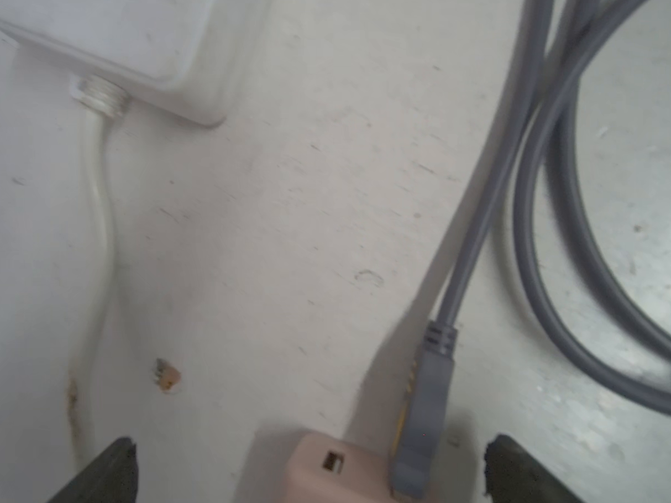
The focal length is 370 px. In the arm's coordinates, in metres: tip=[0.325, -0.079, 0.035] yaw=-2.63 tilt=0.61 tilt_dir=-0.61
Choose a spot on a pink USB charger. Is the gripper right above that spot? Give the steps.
Pink USB charger: pixel (341, 500)
Spot straight below the gripper: (317, 413)
Offset right in the image ≈ 0.011 m
Offset up in the image ≈ -0.011 m
Image right, in the arm's axes = (cos(yaw), sin(yaw)) = (cos(-2.63), sin(-2.63)) = (-0.872, -0.490)
Image up, in the arm's axes = (-sin(yaw), cos(yaw)) = (0.490, -0.872)
Move = offset right × image right + offset up × image up = 0.011 × (-0.872, -0.490) + (-0.011) × (0.490, -0.872) = (-0.015, 0.004) m
New position = tip + move = (0.325, -0.079) + (-0.015, 0.004) = (0.310, -0.075) m
Distance to move = √((-0.015)² + 0.004²) = 0.016 m
Lined up (within 0.02 m)? 0.016 < 0.02, so yes
